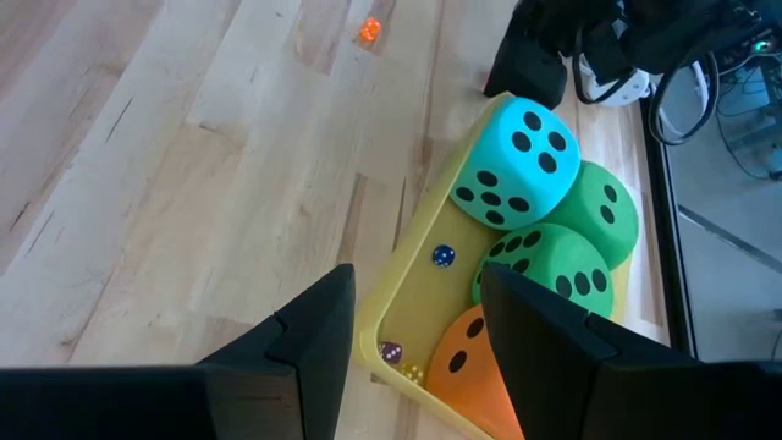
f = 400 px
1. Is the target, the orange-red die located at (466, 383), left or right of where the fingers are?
right
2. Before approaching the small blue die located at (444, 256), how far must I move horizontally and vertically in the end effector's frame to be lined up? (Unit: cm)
The gripper should go 3.6 cm to the right and 9.0 cm down.
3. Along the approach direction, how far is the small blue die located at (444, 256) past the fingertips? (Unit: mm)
Estimated 207 mm.
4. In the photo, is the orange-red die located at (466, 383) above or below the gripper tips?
In the photo, the orange-red die located at (466, 383) is below the gripper tips.
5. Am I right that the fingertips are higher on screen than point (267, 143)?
No.
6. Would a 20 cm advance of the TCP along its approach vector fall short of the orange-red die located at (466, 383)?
no
